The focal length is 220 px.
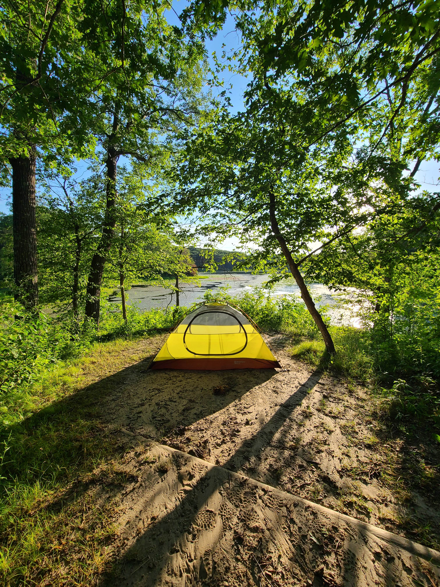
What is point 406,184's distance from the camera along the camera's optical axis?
3826mm

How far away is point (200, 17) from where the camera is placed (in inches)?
111

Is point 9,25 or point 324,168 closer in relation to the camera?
point 9,25

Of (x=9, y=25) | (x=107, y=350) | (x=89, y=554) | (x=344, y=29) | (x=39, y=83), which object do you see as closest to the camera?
(x=89, y=554)

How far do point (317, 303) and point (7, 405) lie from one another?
17570 millimetres

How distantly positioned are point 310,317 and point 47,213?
387 inches

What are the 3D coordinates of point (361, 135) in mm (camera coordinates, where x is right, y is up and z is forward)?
(2693, 3021, 4188)

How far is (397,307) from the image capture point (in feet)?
16.7

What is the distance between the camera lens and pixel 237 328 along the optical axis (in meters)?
4.86

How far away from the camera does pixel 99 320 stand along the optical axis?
8.09 metres

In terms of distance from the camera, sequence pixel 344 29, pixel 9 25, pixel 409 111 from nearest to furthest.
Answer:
pixel 344 29 → pixel 9 25 → pixel 409 111

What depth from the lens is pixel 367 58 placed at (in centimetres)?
226

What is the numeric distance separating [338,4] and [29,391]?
19.1 ft

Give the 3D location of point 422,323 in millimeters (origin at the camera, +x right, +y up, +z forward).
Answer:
(4187, -625, 4547)

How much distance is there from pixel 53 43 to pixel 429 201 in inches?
240

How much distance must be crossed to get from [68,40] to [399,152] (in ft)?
18.5

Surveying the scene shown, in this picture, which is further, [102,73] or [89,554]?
[102,73]

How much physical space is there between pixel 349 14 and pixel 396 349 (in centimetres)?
489

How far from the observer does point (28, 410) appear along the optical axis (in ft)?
9.73

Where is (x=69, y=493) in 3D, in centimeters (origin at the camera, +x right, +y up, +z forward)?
(-131, -174, 191)

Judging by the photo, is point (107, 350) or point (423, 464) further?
point (107, 350)

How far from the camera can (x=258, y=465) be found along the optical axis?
2.26 m

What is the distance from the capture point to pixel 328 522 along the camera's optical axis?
1714 millimetres
